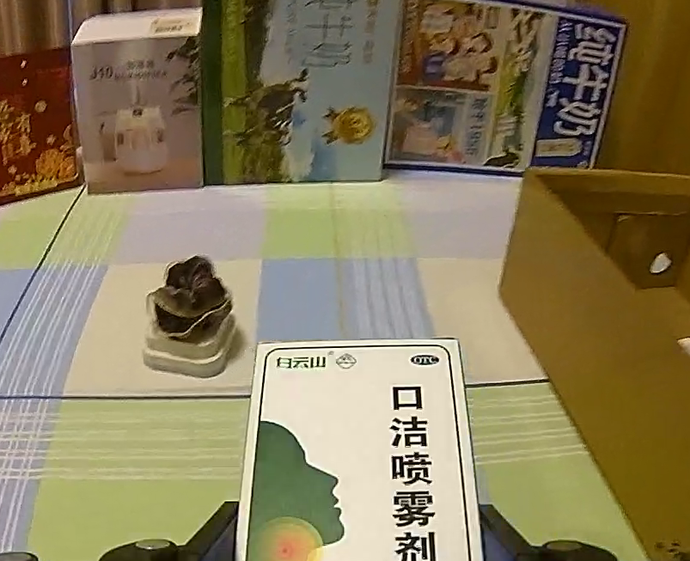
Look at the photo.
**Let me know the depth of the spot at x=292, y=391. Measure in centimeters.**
~14.6 cm.

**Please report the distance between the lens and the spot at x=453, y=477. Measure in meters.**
~0.127 m.

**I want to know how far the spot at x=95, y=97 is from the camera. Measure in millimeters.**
~612 mm.

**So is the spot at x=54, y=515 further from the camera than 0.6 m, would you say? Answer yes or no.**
No.

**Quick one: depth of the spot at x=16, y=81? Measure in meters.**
~0.588 m.

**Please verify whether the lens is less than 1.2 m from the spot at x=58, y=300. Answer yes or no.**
Yes.

